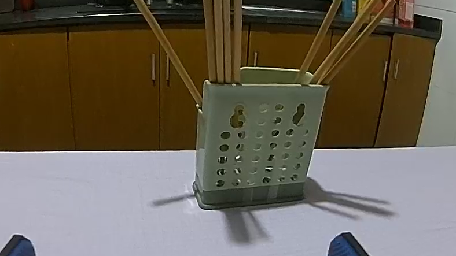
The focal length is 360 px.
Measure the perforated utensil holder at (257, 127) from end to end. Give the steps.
Actual span: about 15.7 cm
Edges: (256, 204), (265, 68)
Span in the image = sqrt((265 - 256)^2 + (204 - 68)^2) = 136 px
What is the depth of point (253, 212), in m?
0.391
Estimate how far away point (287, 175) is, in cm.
39.9
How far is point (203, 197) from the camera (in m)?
0.394
